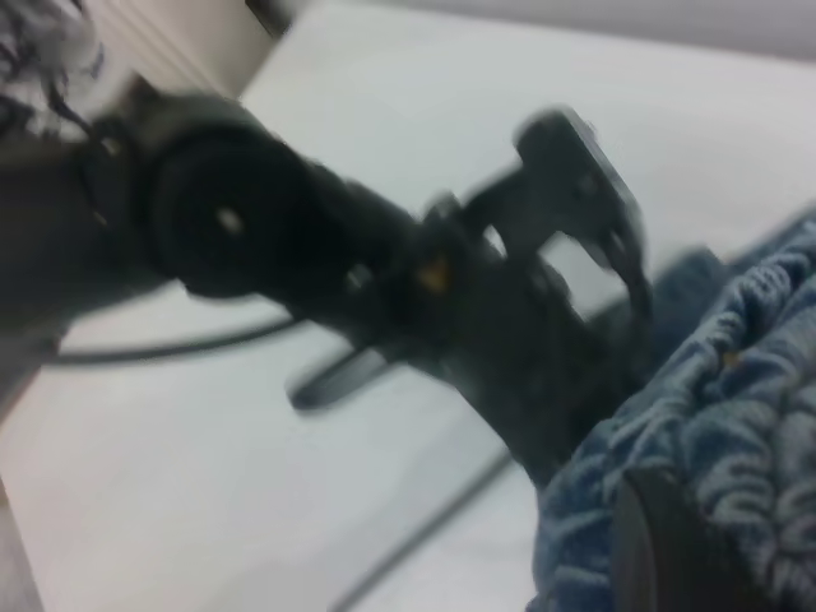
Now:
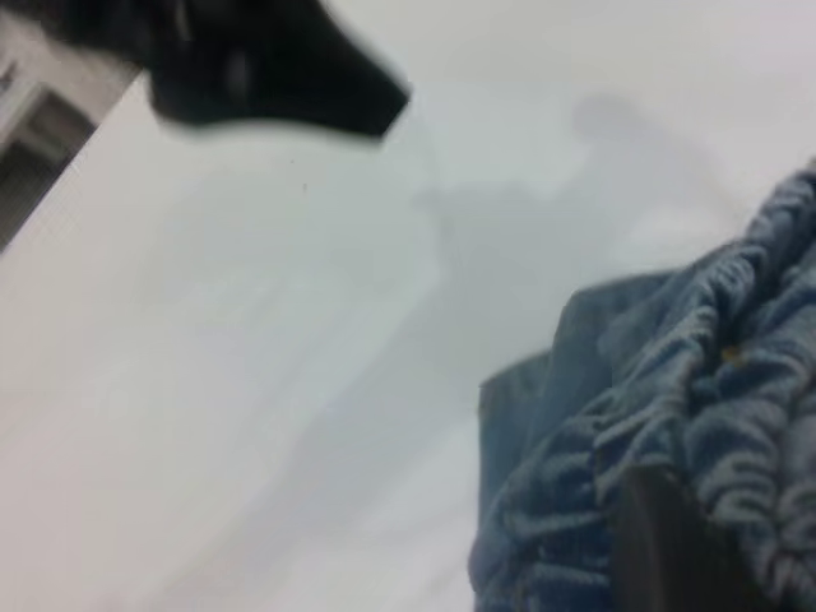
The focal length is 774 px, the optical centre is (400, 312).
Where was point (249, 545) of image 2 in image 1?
[384, 510]
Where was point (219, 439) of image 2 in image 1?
[352, 426]
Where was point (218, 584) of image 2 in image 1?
[360, 539]
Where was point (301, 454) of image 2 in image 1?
[424, 441]
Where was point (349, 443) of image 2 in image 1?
[466, 434]
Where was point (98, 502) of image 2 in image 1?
[248, 472]
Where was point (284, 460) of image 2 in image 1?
[410, 446]
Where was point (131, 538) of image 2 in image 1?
[281, 502]
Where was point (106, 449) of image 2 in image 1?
[250, 429]
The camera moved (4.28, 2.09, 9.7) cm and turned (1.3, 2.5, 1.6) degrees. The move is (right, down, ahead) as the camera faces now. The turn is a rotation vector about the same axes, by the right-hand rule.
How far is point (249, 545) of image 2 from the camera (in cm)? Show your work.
In image 1: (384, 510)
Lens distortion: small
With the camera's turn undone = (384, 510) rotated by (-1.3, -2.5, -1.6) degrees = (356, 530)
Parallax in x = 356 − 249 = 107 px
Pixels from centre = 356 − 400 = -44 px
Depth = (focal length × move right − pixels from centre × move ahead) ÷ parallax = (774 × 4.28 − (-44) × 9.7) ÷ 107 = (3312.72 − (-426.8)) ÷ 107 = 3739.52 ÷ 107 = 34.9 cm
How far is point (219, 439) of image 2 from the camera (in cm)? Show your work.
In image 1: (352, 426)
Lens distortion: small
With the camera's turn undone = (352, 426) rotated by (-1.3, -2.5, -1.6) degrees = (321, 446)
Parallax in x = 321 − 219 = 102 px
Pixels from centre = 321 − 400 = -79 px
Depth = (focal length × move right − pixels from centre × move ahead) ÷ parallax = (774 × 4.28 − (-79) × 9.7) ÷ 102 = (3312.72 − (-766.3)) ÷ 102 = 4079.02 ÷ 102 = 40.0 cm
